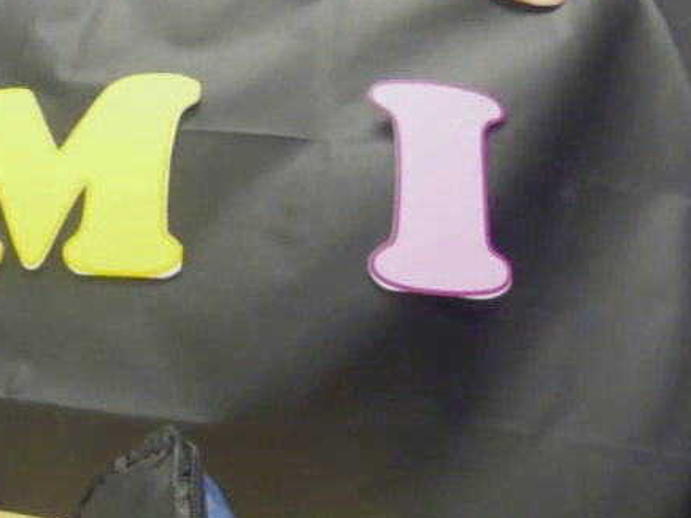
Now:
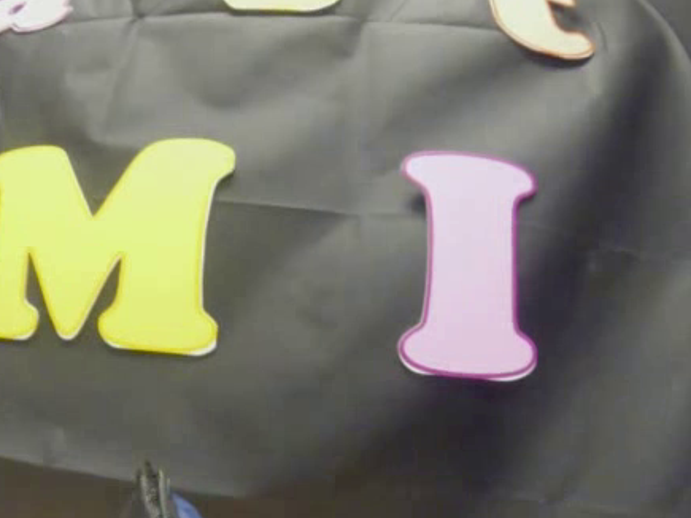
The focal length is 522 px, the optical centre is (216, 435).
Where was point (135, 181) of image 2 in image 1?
[101, 114]
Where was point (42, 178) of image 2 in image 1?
[8, 118]
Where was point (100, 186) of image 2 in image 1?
[66, 121]
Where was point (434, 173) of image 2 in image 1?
[400, 100]
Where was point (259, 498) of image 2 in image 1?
[227, 423]
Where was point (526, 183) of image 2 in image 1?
[495, 110]
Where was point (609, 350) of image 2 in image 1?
[588, 275]
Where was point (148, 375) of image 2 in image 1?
[113, 301]
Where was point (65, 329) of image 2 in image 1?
[30, 259]
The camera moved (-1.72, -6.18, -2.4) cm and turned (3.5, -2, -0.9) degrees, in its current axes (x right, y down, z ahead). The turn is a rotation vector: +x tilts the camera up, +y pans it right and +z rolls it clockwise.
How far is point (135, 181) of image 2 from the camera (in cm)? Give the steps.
Same point in image 1: (101, 114)
Lens distortion: too large to triangulate
Depth ≈ 59.9 cm
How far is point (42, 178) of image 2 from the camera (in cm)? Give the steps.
Same point in image 1: (8, 118)
Lens distortion: too large to triangulate
Depth ≈ 62.0 cm
